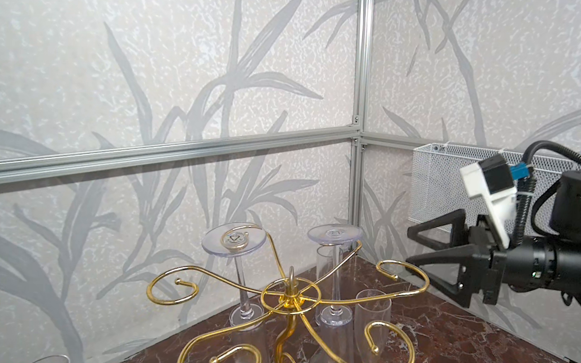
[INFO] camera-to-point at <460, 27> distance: 72 cm.
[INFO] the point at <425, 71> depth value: 81 cm.
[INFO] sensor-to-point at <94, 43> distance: 57 cm.
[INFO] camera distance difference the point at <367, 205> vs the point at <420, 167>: 29 cm.
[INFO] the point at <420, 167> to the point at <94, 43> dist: 70 cm.
